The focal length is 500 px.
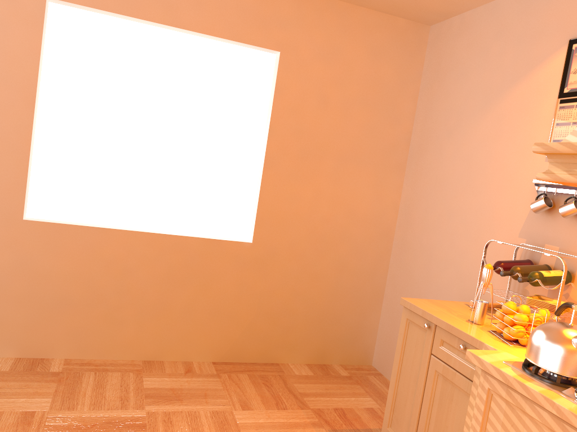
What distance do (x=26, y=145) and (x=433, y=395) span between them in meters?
2.72

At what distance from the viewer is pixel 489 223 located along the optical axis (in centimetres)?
296

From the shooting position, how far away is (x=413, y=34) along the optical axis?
3.77 meters

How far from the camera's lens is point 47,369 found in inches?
123

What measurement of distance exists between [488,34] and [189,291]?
2.60 m

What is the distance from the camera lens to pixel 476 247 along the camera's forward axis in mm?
3035

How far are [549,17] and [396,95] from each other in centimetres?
125

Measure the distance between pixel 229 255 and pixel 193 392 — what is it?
949mm

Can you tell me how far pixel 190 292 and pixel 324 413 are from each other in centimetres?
121

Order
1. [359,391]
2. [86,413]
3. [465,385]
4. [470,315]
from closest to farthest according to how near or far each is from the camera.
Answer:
[465,385] → [470,315] → [86,413] → [359,391]

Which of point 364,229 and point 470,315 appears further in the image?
point 364,229

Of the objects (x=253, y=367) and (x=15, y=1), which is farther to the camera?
(x=253, y=367)

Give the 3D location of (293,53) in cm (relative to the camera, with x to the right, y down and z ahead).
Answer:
(4, -114, 351)

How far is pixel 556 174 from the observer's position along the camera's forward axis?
5.61 ft

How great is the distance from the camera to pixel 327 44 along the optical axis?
357 cm

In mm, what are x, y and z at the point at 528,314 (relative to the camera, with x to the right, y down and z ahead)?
(971, 399, 2018)

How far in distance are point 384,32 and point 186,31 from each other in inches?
56.7

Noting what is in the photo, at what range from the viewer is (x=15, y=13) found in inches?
117

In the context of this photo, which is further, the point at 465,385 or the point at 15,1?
the point at 15,1

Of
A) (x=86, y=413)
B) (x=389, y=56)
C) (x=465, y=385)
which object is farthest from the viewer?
(x=389, y=56)

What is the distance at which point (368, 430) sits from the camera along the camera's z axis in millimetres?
2961

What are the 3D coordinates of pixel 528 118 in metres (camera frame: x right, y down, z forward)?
(1.33, -0.54, 2.76)

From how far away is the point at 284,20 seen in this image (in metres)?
3.46
